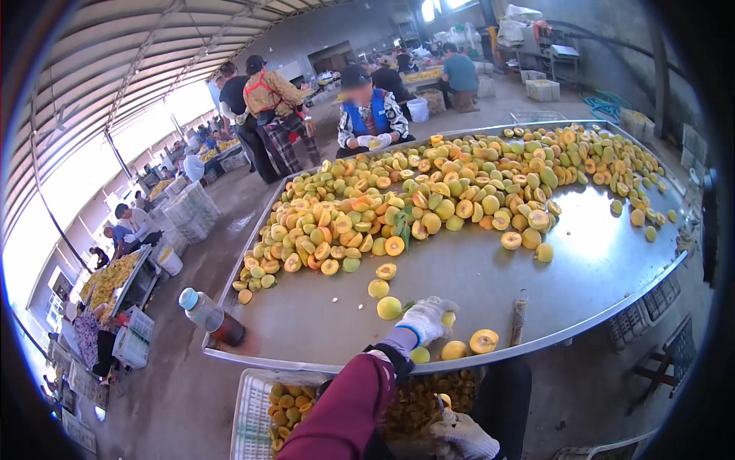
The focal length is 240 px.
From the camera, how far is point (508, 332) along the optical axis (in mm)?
419

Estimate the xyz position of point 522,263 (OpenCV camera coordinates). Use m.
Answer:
(0.445, 0.098, 0.530)

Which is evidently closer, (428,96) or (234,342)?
(234,342)

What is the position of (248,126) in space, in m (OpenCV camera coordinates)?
(-1.254, -1.131, 2.243)

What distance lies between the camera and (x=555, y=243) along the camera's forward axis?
52.4 cm

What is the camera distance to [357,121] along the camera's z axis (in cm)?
136.8

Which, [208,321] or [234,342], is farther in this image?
[234,342]

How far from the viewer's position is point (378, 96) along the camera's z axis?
1.283 metres

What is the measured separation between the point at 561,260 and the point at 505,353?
34.6 centimetres

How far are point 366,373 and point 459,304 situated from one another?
31.9 centimetres

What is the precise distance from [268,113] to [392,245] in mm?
1750

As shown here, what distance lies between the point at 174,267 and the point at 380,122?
2359 mm

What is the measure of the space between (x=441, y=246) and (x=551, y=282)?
14.02 inches

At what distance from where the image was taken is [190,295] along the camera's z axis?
52.2cm

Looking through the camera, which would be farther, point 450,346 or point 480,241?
point 480,241

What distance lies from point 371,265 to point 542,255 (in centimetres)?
52.3

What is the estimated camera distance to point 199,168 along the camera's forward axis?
3.735m

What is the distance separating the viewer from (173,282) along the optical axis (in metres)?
1.988

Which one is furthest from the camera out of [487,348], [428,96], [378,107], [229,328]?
[428,96]

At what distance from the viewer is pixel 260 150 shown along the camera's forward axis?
247.9 centimetres

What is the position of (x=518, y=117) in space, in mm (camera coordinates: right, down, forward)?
(1337, -932, 1488)

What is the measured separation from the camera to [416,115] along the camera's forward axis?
2.659 m

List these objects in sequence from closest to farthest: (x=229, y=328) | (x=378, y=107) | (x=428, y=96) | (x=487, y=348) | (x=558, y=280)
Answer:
(x=487, y=348) < (x=558, y=280) < (x=229, y=328) < (x=378, y=107) < (x=428, y=96)
